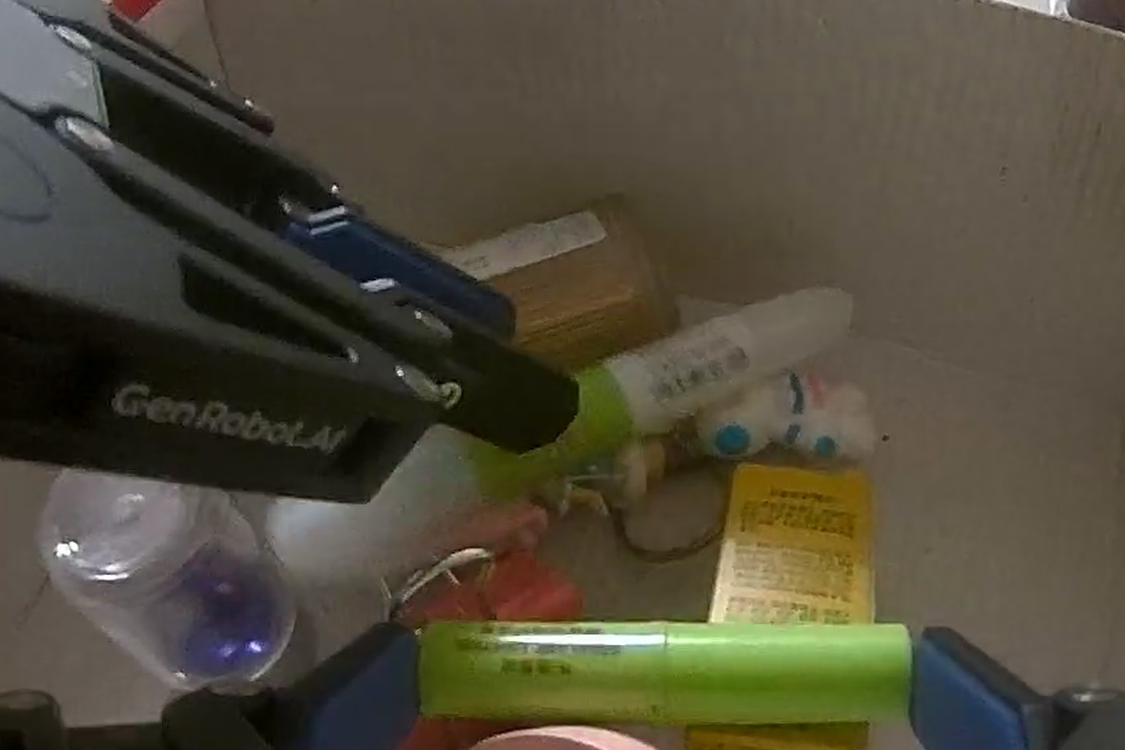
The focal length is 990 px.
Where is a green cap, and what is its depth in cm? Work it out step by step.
Position in the image: (545, 671)
Edge pixels: (664, 623), (664, 722)
Span in pixels = 722 − 623 = 99 px
Real span ≈ 1.5 cm
Depth = focal length × real span / span in pixels = 990 × 1.5 / 99 = 15.0 cm
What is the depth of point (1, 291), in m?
0.070
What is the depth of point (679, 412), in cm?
21.9
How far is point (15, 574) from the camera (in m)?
0.211
